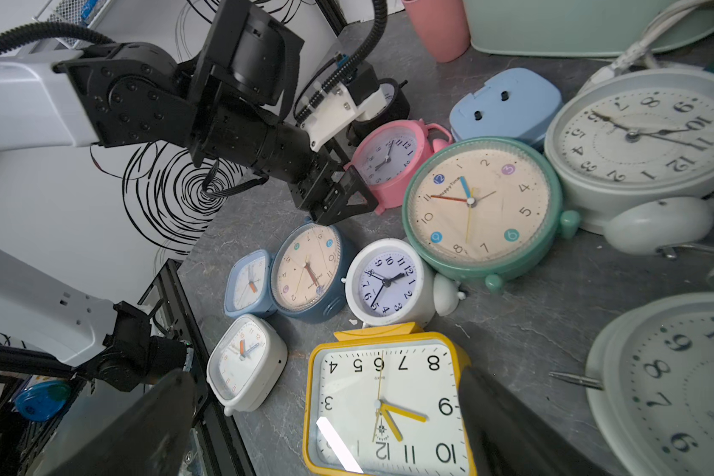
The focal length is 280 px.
Operator: What's the fingertip-to-target distance if the target is the pink alarm clock? (in m) Leave out the unit.
Robot: 0.303
